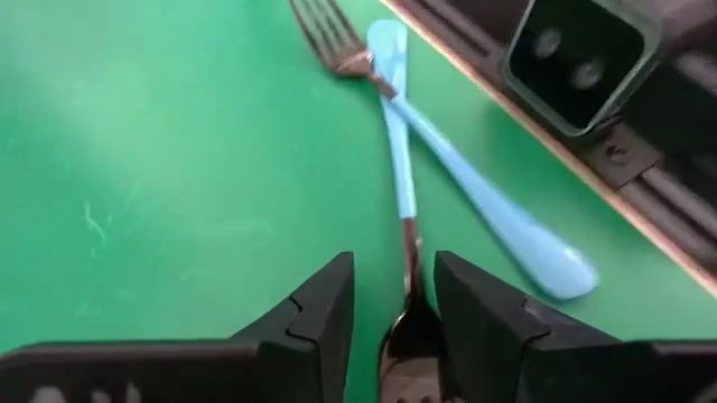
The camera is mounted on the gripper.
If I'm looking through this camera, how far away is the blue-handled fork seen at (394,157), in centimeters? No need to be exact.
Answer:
The camera is separated from the blue-handled fork seen at (394,157) by 12 cm.
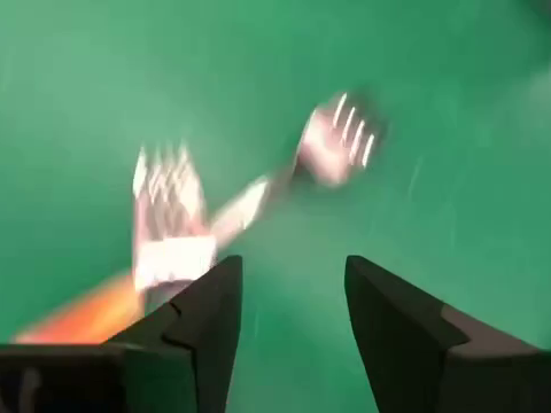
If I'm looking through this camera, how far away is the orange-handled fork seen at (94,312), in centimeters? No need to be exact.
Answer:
The camera is separated from the orange-handled fork seen at (94,312) by 15 cm.
